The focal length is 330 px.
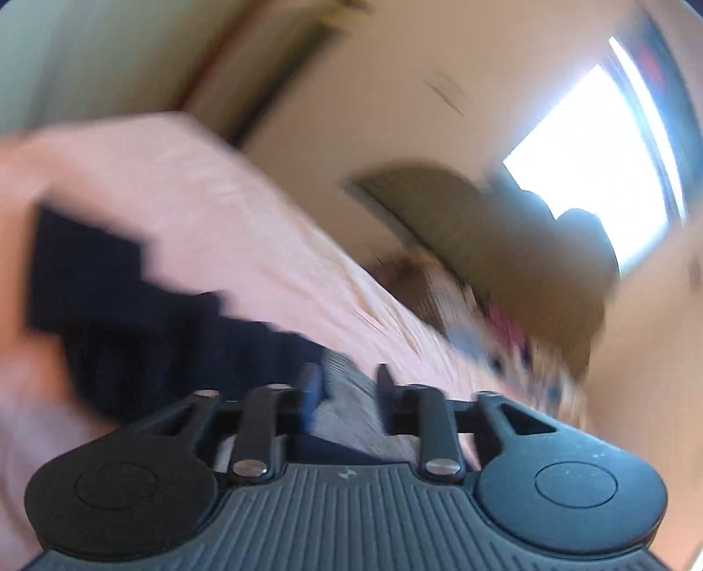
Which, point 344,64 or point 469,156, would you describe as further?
point 469,156

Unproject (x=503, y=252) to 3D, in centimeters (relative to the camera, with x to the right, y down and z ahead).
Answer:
(69.2, -17.9, 134.1)

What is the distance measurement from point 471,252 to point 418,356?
3.193 feet

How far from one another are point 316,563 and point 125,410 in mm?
157

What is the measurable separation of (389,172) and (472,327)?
65.0cm

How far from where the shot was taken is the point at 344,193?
1.250 meters

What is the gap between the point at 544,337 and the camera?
1.592 m

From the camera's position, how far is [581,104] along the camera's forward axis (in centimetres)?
100.4

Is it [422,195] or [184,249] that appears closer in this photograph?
[184,249]

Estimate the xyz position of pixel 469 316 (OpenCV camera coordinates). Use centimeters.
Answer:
(43.1, 8.7, 110.4)

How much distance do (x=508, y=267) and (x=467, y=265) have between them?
0.207 m

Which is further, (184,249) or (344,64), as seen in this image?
(344,64)

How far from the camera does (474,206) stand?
124.6cm

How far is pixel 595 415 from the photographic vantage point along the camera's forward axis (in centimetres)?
171.0

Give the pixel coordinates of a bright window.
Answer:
(593, 154)

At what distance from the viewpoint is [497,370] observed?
950 millimetres

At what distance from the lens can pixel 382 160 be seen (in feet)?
3.886

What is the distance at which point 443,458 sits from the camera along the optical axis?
0.201 ft
